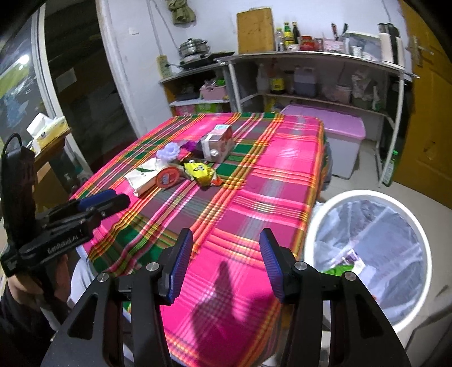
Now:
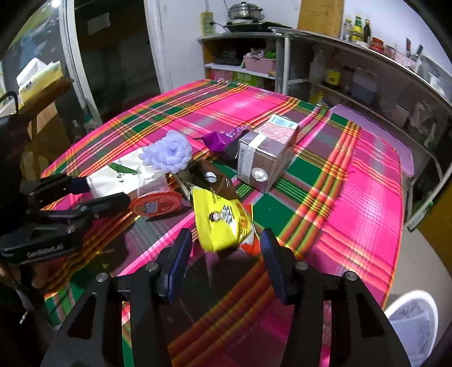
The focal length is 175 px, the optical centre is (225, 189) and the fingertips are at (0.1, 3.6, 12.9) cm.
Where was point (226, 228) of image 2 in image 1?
[201, 171]
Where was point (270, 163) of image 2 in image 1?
[216, 145]
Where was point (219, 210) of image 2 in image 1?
[197, 166]
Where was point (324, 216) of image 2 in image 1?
[254, 163]
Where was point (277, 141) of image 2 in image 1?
[218, 134]
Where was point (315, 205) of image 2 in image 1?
[249, 160]
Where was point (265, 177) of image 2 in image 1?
[216, 152]
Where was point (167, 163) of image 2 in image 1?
[170, 155]
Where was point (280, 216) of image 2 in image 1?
[230, 169]
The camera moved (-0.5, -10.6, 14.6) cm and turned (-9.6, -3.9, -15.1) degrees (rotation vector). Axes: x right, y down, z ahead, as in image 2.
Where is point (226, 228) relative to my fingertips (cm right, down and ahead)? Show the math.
In image 1: (201, 171)
Lens distortion: small
Without the rotation = (201, 171) rotated by (9.6, 3.9, 15.1) degrees = (222, 137)
Parallax in y = 137 - 228 = -91 px
Pixels from centre = 137 - 189 = -52 px
Depth = (focal length × move down - pixels from centre × move ahead) / parallax = (175 × (-10.6) - (-52) × 14.6) / (-91) = (-1855 - (-759.2)) / (-91) = -1095.8 / (-91) = 12.0 cm
Right of the camera = (x - centre x) × depth / focal length = (226 - 225) × 12.0 / 175 = 0.1 cm
Down from the camera = (y - centre y) × depth / focal length = (228 - 189) × 12.0 / 175 = 2.7 cm
From the fingertips = (right, down, depth) - fingertips = (0.1, 2.7, 12.0) - (0.1, 3.6, 12.9) = (0.0, -0.9, -0.9) cm
Between the fingers? maybe
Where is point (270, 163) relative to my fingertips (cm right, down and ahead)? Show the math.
In image 1: (216, 145)
Lens distortion: small
Without the rotation = (216, 145) rotated by (9.6, 3.9, 15.1) degrees = (244, 113)
Parallax in y = 113 - 163 = -50 px
Pixels from centre = 113 - 189 = -76 px
Depth = (focal length × move down - pixels from centre × move ahead) / parallax = (175 × (-10.6) - (-76) × 14.6) / (-50) = (-1855 - (-1109.6)) / (-50) = -745.4 / (-50) = 14.9 cm
Right of the camera ≈ 4.1 cm
Down from the camera ≈ -2.3 cm
From the fingertips = (right, down, depth) - fingertips = (4.1, -2.3, 14.9) - (0.1, 3.6, 12.9) = (4.0, -5.9, 2.0) cm
Between the fingers? no
